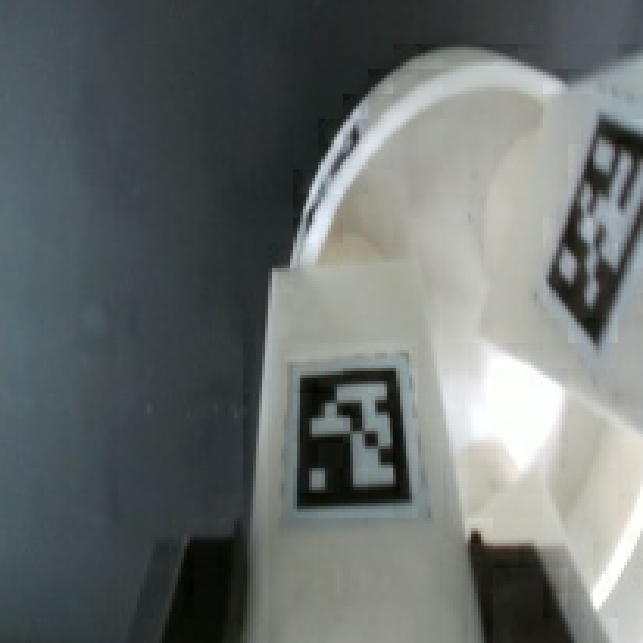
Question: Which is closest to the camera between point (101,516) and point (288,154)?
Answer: point (288,154)

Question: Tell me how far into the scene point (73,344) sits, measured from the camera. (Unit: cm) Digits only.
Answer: 15.5

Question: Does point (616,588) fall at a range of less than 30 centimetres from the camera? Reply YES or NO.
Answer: YES

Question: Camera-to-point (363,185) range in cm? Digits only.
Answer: 14.1

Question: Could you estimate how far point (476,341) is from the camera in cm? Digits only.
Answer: 14.8

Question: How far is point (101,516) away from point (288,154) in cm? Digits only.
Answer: 9.4

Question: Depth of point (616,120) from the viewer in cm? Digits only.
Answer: 8.3

